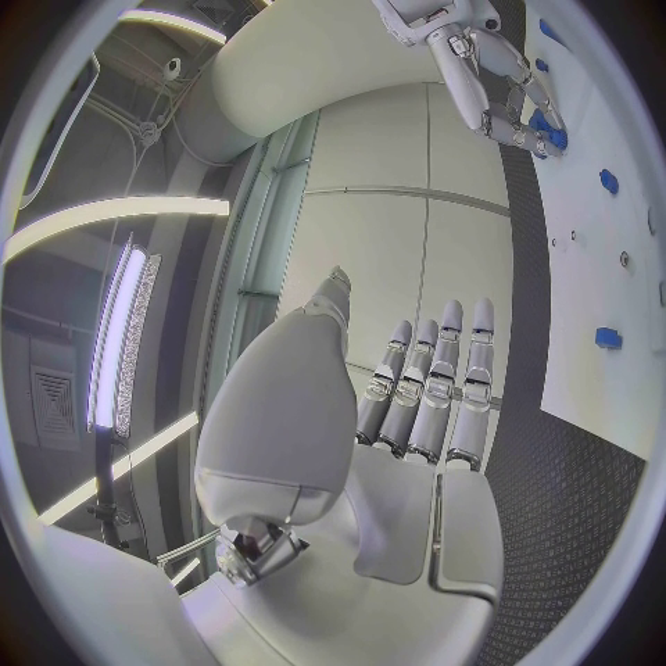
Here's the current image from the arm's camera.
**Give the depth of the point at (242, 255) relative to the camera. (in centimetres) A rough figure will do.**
178

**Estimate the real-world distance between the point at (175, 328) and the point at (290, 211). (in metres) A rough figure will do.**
1.51

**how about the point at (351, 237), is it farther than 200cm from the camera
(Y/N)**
N

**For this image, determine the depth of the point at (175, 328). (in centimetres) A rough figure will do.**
149

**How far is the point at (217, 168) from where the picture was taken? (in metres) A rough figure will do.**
1.54

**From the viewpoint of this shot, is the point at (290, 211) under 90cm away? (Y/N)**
N

